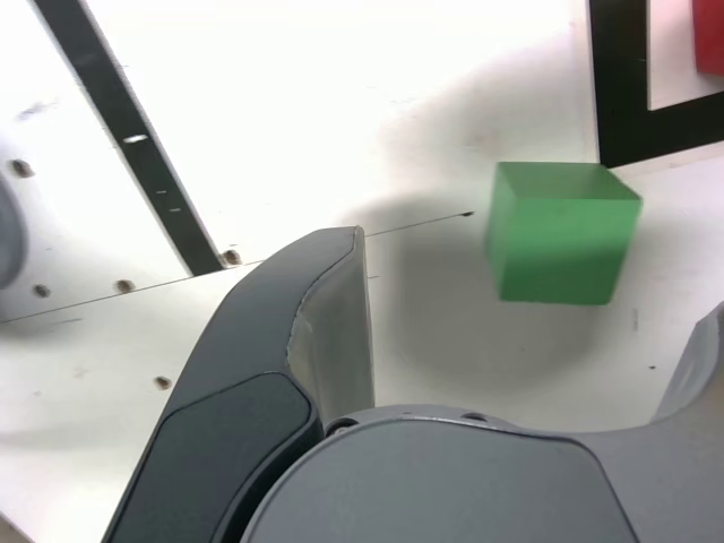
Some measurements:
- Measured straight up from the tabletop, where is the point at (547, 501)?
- 14.5 cm
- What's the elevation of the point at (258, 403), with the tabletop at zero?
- 12.9 cm
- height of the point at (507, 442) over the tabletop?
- 13.8 cm
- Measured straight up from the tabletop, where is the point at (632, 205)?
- 4.1 cm
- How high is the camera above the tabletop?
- 17.8 cm
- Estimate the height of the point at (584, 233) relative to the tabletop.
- 4.1 cm
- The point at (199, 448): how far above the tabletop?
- 13.8 cm
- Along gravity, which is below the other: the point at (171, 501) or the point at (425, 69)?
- The point at (425, 69)
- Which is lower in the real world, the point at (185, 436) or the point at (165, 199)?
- The point at (165, 199)
